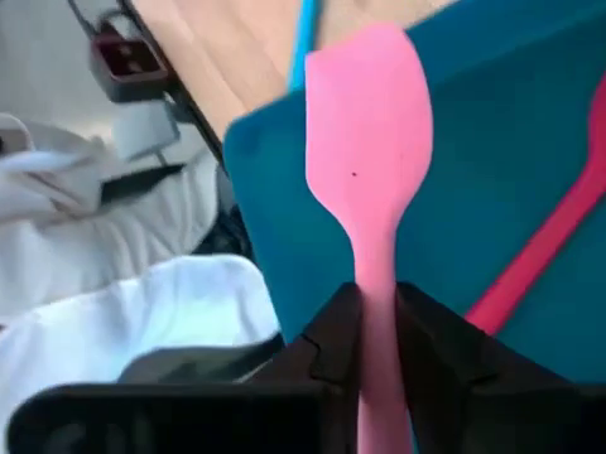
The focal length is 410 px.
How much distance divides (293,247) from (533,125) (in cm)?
12.9

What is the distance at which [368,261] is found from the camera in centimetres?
10.2

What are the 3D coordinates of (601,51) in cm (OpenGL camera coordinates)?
(10.3, 6.1, -13.2)

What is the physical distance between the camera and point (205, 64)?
310 mm

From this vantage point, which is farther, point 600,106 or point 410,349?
point 600,106

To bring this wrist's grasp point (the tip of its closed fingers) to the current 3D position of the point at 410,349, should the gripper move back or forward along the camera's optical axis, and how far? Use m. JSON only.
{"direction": "back", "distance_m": 0.024}

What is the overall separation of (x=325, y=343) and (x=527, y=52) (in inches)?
5.69

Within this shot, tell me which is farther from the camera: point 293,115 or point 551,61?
point 293,115

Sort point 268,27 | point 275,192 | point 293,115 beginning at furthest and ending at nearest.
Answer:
point 268,27 > point 275,192 > point 293,115

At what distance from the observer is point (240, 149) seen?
205 millimetres

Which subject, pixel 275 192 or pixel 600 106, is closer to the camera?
pixel 600 106

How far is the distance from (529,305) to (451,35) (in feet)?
0.398

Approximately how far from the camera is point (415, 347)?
0.261 ft

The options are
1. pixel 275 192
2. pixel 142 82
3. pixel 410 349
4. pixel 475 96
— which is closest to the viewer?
pixel 410 349

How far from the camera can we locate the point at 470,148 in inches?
6.96

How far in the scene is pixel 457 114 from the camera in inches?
6.95

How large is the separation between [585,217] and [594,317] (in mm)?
43

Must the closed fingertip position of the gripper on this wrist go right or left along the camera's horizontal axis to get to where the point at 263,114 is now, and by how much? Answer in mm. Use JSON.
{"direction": "left", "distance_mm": 37}

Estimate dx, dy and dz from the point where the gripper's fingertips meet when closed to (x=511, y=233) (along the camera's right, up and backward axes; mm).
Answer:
(73, 16, -66)

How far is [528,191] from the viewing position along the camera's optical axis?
16.3 centimetres

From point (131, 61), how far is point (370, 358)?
0.319 meters

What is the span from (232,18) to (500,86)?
0.609 feet

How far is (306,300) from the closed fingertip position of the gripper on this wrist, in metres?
0.122

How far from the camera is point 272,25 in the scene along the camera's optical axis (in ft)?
0.812

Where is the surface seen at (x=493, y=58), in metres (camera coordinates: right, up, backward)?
(0.077, 0.068, -0.159)

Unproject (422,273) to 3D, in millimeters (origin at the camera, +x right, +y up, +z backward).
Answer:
(65, -25, -217)

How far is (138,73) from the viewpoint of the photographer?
0.327m
